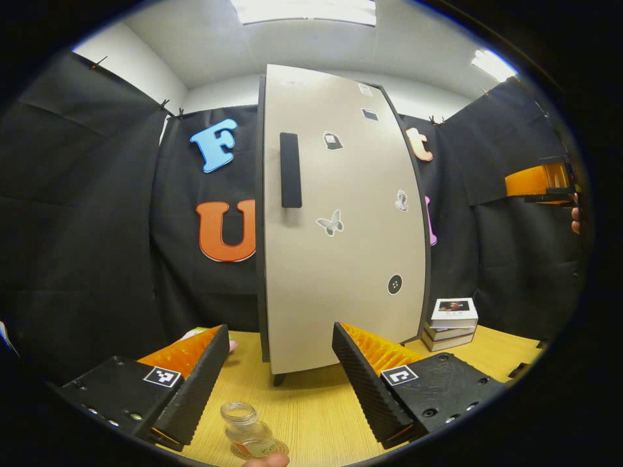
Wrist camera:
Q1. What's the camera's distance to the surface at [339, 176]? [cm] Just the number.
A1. 38

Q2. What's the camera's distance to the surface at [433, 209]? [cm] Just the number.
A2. 93

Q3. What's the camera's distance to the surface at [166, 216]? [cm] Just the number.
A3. 80

